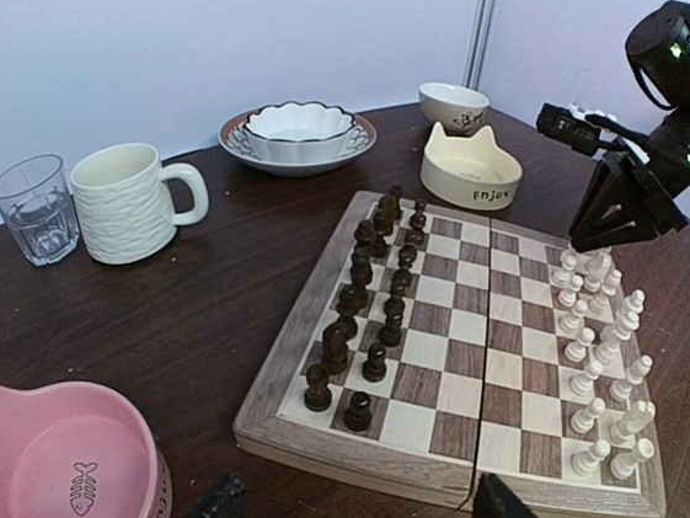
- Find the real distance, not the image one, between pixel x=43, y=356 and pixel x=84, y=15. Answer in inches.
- 15.3 in
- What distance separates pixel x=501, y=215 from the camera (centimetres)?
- 46.8 cm
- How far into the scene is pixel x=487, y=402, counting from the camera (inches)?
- 9.6 in
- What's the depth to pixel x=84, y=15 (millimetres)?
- 373 mm
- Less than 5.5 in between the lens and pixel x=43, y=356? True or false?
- False
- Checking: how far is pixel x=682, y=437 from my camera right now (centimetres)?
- 24.1 cm
